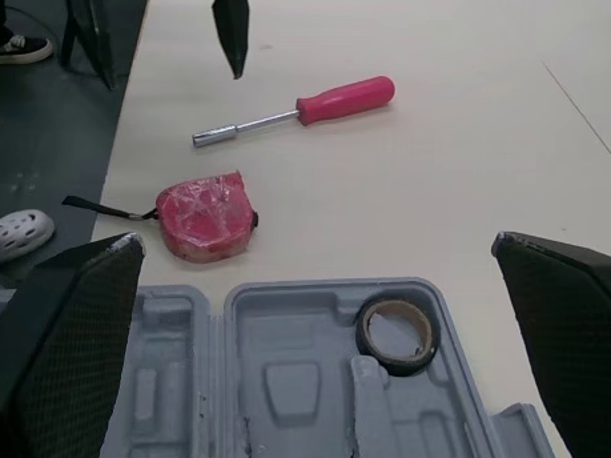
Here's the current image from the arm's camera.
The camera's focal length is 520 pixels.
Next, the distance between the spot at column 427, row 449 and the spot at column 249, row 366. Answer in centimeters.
It's about 9.3 cm.
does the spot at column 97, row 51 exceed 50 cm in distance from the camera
No
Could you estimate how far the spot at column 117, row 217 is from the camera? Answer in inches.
It's 13.0 in away.
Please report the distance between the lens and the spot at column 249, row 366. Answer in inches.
Roughly 10.5 in.
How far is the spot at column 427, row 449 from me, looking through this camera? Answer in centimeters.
Close to 24.8 cm.
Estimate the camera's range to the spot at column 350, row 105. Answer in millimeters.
Depth: 416 mm.
